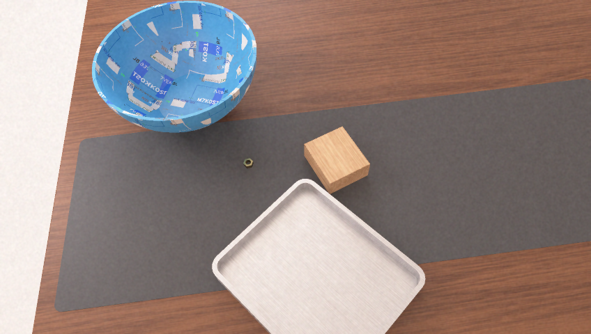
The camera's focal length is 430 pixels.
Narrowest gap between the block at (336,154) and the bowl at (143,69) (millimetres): 83
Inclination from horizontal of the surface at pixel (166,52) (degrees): 50
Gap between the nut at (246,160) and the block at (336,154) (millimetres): 58
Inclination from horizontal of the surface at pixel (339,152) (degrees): 0
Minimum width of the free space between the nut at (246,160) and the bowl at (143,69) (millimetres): 52
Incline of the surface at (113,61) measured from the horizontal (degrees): 68
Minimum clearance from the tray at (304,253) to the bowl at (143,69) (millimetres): 103
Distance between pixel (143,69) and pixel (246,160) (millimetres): 176
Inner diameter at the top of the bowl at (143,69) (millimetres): 170
